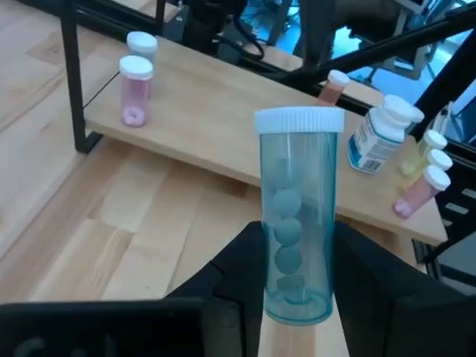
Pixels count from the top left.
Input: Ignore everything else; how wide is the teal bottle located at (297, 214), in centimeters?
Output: 2.1 centimeters
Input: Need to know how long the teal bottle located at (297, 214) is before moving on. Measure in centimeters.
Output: 6.1 centimeters
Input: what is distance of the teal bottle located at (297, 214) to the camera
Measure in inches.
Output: 3.5 inches
